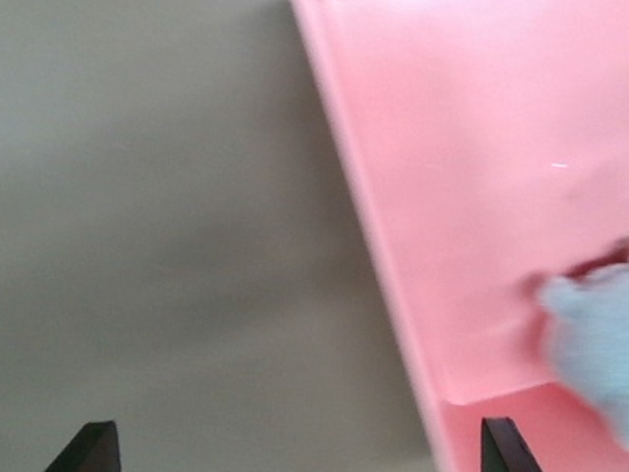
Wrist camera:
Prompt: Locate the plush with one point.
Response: column 620, row 350

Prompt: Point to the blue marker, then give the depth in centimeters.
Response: I can't see the blue marker here.

